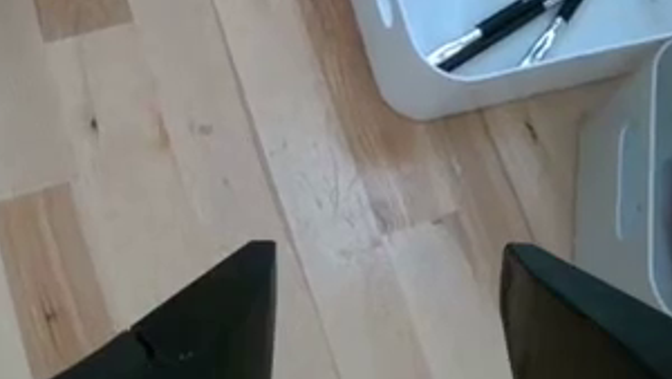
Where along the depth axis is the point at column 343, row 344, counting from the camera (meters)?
In this image, the depth of the point at column 343, row 344 is roughly 0.360 meters.

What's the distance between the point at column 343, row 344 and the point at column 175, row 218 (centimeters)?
The straight-line distance between the point at column 343, row 344 and the point at column 175, row 218 is 10.3 centimeters.

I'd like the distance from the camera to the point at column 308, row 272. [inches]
The camera is separated from the point at column 308, row 272 by 14.3 inches.

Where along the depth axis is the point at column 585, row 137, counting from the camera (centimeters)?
The point at column 585, row 137 is at a depth of 40.0 centimeters.

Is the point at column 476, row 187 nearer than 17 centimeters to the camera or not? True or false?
False

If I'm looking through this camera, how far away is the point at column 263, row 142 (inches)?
The distance between the lens and the point at column 263, row 142 is 14.7 inches.

